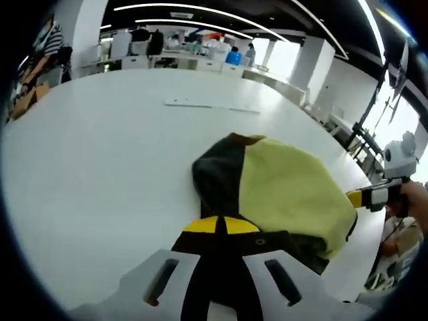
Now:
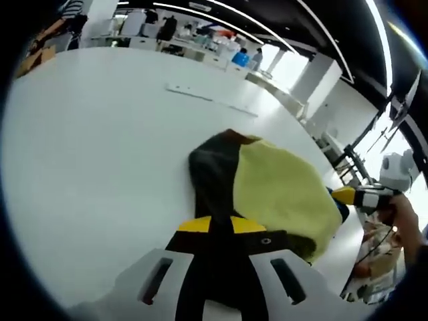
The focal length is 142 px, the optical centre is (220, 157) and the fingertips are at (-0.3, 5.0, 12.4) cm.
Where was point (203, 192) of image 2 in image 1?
[203, 199]
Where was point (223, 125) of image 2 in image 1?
[226, 129]
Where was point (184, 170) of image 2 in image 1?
[188, 180]
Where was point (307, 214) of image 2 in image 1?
[315, 211]
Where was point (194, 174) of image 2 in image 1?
[198, 183]
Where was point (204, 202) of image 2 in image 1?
[206, 208]
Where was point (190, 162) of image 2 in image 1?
[194, 171]
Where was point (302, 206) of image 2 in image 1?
[309, 204]
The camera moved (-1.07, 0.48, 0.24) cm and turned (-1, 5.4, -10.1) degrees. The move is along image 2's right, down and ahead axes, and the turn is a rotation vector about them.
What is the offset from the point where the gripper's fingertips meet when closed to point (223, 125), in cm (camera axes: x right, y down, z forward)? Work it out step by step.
In image 1: (226, 129)
Lens distortion: small
Corrected for the turn = (226, 129) rotated by (1, -5.4, 10.1) degrees = (218, 127)
Shift in x = 218 - 223 = -5 px, too small to triangulate
Depth ≈ 29.3 cm
Right of the camera ≈ 0.6 cm
Down from the camera ≈ -6.8 cm
Offset = (right, down, depth) - fingertips = (0.6, -6.8, 29.3) - (-0.3, 5.0, 12.4) = (0.9, -11.8, 16.9) cm
Would the fingertips close on that exact spot? no
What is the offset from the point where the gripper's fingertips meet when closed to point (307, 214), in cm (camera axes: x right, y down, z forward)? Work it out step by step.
In image 1: (315, 211)
Lens distortion: too large to triangulate
Depth ≈ 13.0 cm
Right of the camera ≈ 10.0 cm
Down from the camera ≈ 6.4 cm
Offset = (right, down, depth) - fingertips = (10.0, 6.4, 13.0) - (-0.3, 5.0, 12.4) = (10.3, 1.4, 0.6) cm
Would the fingertips close on that exact spot? no
